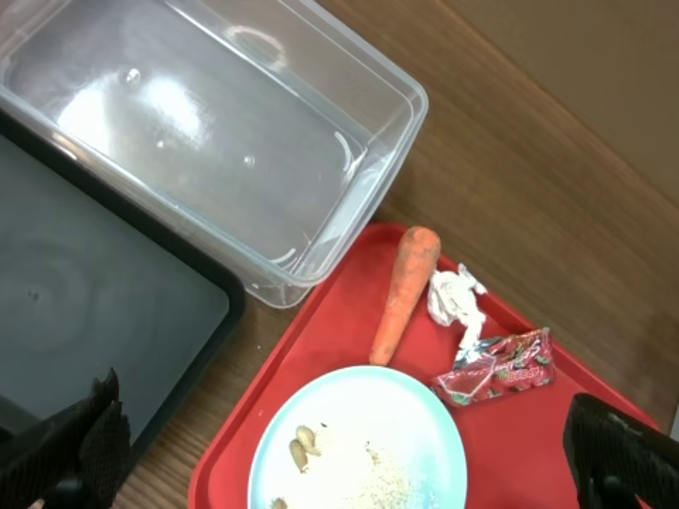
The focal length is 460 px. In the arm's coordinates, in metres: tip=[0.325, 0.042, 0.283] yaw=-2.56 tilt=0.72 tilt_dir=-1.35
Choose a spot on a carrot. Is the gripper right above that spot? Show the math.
Carrot: pixel (419, 245)
Going straight down, the gripper lands at: (235, 371)
Error right in the image ≈ 0.143 m
Error up in the image ≈ 0.107 m
Image right, in the arm's axes = (cos(yaw), sin(yaw)) = (cos(-2.56), sin(-2.56)) = (-0.836, -0.549)
Image up, in the arm's axes = (-sin(yaw), cos(yaw)) = (0.549, -0.836)
Move = error right × image right + error up × image up = 0.143 × (-0.836, -0.549) + 0.107 × (0.549, -0.836) = (-0.061, -0.168) m
Target = tip + move = (0.325, 0.042) + (-0.061, -0.168) = (0.264, -0.126) m
Distance to move = √((-0.061)² + (-0.168)²) = 0.179 m
Lined up (within 0.02 m)? 0.179 ≥ 0.02, so no
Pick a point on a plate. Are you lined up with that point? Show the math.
Plate: pixel (365, 400)
Going straight down, the gripper lands at: (235, 371)
Error right in the image ≈ 0.107 m
Error up in the image ≈ -0.023 m
Image right, in the arm's axes = (cos(yaw), sin(yaw)) = (cos(-2.56), sin(-2.56)) = (-0.836, -0.549)
Image up, in the arm's axes = (-sin(yaw), cos(yaw)) = (0.549, -0.836)
Move = error right × image right + error up × image up = 0.107 × (-0.836, -0.549) + (-0.023) × (0.549, -0.836) = (-0.102, -0.040) m
Target = tip + move = (0.325, 0.042) + (-0.102, -0.040) = (0.223, 0.002) m
Distance to move = √((-0.102)² + (-0.040)²) = 0.110 m
Lined up (within 0.02 m)? 0.110 ≥ 0.02, so no
